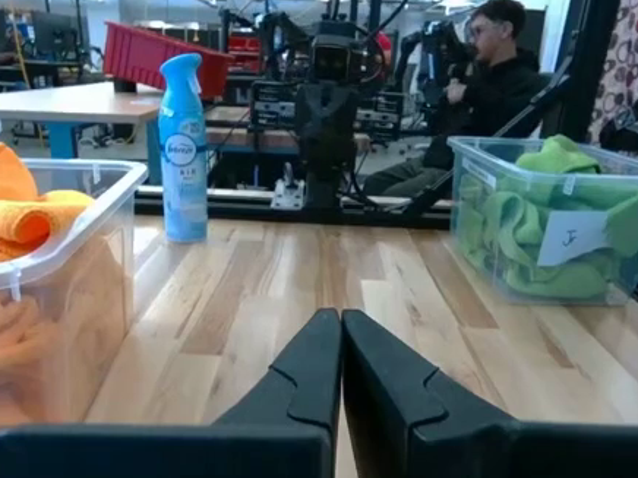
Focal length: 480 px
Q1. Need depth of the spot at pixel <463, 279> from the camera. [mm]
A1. 586 mm.

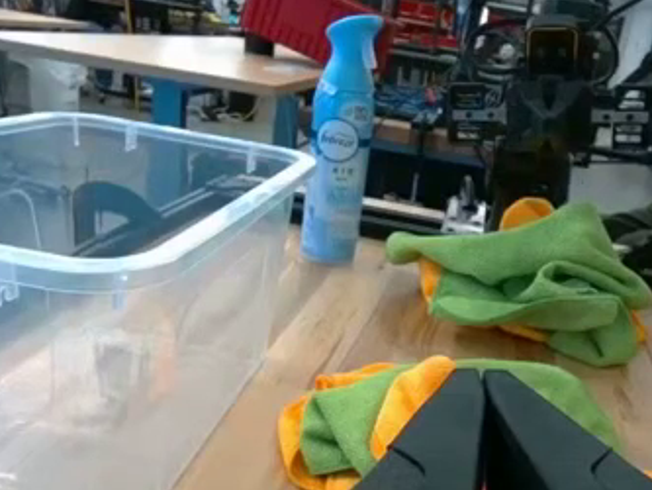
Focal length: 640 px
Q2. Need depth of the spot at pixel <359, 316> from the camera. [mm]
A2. 557 mm.

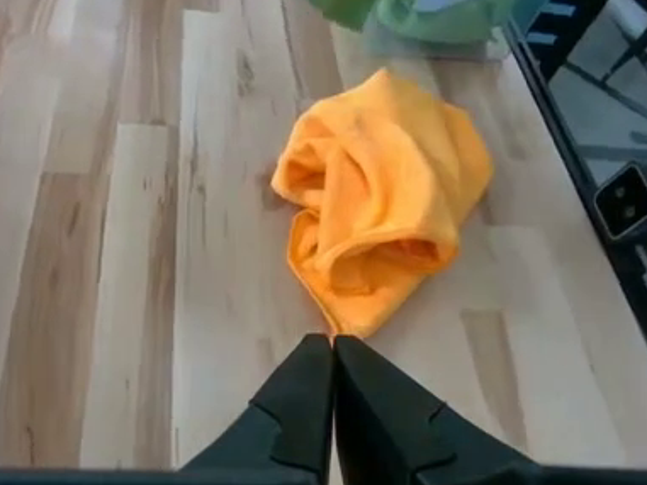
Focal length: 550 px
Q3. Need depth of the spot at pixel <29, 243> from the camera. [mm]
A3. 317 mm.

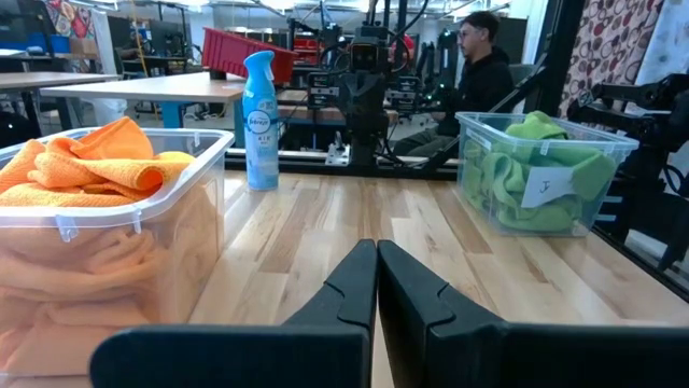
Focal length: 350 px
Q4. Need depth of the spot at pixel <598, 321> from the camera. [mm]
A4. 351 mm.

